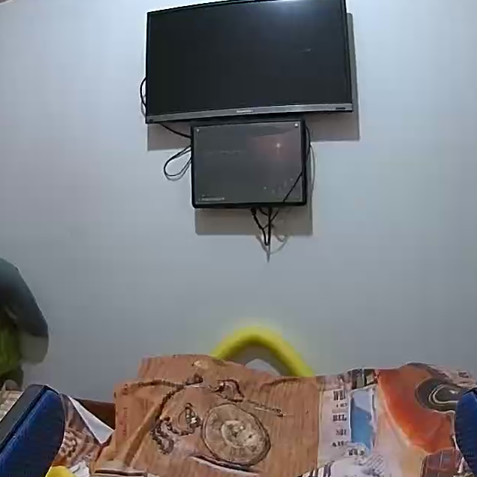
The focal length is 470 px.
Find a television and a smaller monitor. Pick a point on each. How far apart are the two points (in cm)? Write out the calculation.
Television: pixel (249, 56), depth ≈ 150.2 cm
Smaller monitor: pixel (249, 165), depth ≈ 154.4 cm
Gap in the image plane ≈ 38.7 cm
Depth gap = 154.4 - 150.2 = 4.2 cm
Total distance = √(gap in the image plane² + depth gap²) = √(38.7² + 4.2²) = 38.9 cm
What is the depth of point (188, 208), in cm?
167.9
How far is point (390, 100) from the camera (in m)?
1.505
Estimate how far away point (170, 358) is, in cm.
99.5
